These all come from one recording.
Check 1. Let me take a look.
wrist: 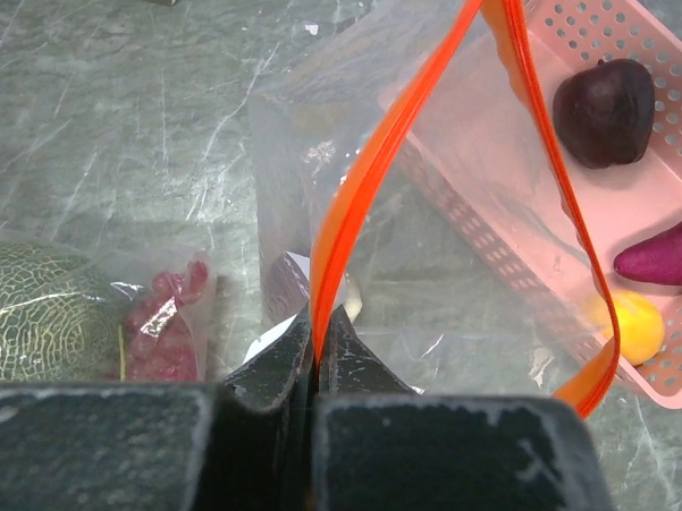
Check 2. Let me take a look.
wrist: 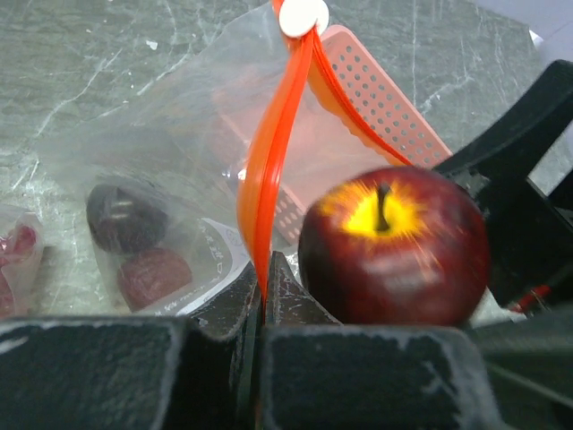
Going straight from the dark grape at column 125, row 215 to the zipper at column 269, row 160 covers 26 cm.
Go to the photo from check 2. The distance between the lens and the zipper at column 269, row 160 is 10 cm.
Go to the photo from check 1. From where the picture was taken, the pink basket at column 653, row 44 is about 34 cm away.
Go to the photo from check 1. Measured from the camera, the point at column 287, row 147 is 39 cm away.
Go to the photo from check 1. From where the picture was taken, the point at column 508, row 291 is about 37 cm away.
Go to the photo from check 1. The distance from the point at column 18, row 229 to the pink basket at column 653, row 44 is 54 cm.
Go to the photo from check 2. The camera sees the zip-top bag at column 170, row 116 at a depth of 38 cm.
